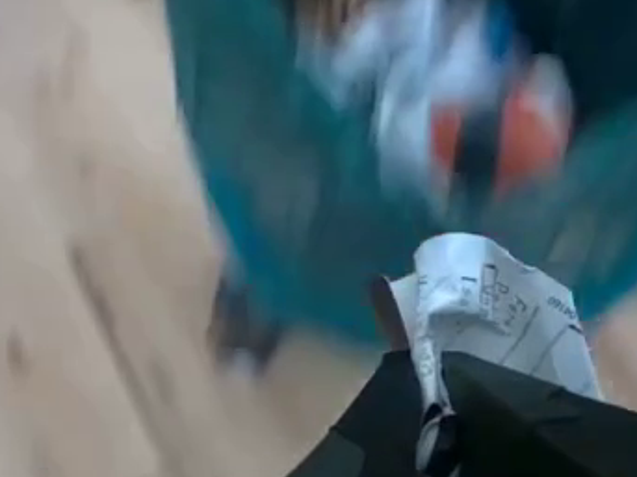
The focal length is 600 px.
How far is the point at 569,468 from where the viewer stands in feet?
0.193

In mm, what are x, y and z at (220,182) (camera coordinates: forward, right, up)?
(252, -40, 22)

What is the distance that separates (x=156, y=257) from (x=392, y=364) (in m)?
0.349

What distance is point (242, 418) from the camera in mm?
374

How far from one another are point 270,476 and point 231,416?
44 mm

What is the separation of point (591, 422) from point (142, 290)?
37.4 centimetres

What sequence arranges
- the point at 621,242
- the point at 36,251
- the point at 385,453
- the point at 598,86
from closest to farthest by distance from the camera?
1. the point at 385,453
2. the point at 621,242
3. the point at 598,86
4. the point at 36,251

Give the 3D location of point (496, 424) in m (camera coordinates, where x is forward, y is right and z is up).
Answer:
(0.074, 0.023, -0.024)

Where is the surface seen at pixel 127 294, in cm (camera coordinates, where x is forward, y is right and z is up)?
(41.0, -12.7, -3.8)

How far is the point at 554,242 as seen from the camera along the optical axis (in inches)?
8.31

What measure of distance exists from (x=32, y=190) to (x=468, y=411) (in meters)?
0.433

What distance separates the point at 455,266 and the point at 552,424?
0.050 m

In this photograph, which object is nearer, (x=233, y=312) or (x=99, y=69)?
(x=233, y=312)

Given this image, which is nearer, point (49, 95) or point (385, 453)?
point (385, 453)

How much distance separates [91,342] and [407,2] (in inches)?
10.96

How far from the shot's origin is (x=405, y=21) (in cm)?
28.3

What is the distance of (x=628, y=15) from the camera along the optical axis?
279 mm

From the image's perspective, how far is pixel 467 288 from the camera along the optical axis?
4.46 inches

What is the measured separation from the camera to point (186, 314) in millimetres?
404

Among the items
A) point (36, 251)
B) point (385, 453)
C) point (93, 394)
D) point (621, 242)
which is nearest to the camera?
point (385, 453)

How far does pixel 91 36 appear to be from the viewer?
0.516m

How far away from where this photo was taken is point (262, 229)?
0.244m

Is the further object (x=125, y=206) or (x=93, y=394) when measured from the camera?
(x=125, y=206)
